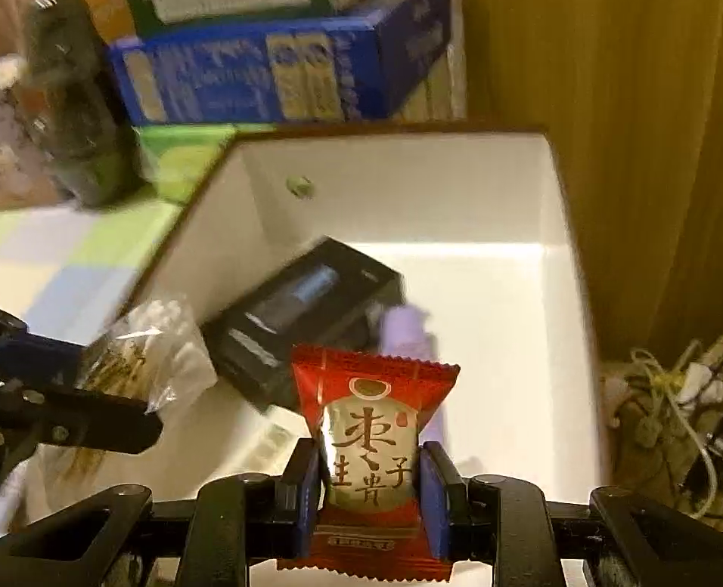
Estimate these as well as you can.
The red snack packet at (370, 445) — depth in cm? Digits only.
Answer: 13.7
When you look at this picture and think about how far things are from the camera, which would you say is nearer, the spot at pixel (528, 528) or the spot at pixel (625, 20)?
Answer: spot at pixel (528, 528)
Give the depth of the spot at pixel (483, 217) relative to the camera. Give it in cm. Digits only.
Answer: 45.5
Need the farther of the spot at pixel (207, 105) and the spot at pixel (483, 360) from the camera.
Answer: spot at pixel (207, 105)
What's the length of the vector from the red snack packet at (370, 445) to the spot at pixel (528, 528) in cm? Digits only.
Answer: 6.4
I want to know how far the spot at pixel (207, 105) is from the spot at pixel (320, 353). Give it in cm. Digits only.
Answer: 41.2
